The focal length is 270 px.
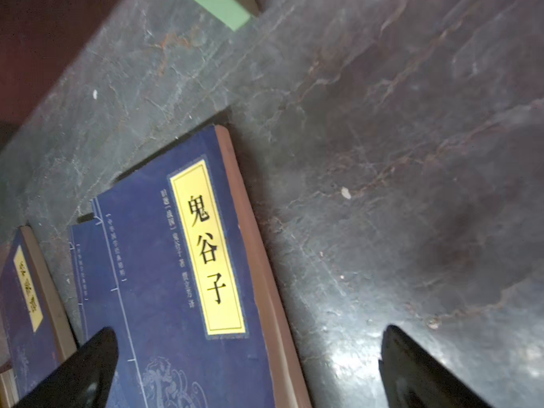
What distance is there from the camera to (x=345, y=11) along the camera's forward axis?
12.9cm

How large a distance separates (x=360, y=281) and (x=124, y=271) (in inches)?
6.51

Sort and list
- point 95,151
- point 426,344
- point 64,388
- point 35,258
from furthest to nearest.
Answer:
point 35,258
point 95,151
point 426,344
point 64,388

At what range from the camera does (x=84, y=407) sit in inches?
3.04

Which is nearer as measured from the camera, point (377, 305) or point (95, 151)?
point (377, 305)

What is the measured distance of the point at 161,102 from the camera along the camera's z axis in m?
0.188

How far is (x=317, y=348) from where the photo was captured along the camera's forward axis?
0.496 ft

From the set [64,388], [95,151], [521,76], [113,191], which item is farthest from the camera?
[95,151]

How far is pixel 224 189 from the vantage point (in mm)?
146

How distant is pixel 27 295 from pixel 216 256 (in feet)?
0.933

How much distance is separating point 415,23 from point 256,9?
0.080 meters

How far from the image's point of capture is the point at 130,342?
0.201m

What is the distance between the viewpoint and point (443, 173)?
11.8 centimetres

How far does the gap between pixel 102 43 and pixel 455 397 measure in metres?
0.294

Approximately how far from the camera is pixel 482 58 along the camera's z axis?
0.360ft

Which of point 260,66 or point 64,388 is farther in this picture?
point 260,66

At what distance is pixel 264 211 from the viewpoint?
6.28 inches

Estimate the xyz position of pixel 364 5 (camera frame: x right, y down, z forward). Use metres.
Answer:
(0.042, -0.086, 0.125)

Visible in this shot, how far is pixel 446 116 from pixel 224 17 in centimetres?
11.2

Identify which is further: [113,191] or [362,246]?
[113,191]

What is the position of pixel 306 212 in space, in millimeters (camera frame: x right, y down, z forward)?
(17, 4, 147)

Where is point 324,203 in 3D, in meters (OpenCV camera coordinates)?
(0.026, -0.001, 0.142)

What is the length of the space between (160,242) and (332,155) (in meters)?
0.121
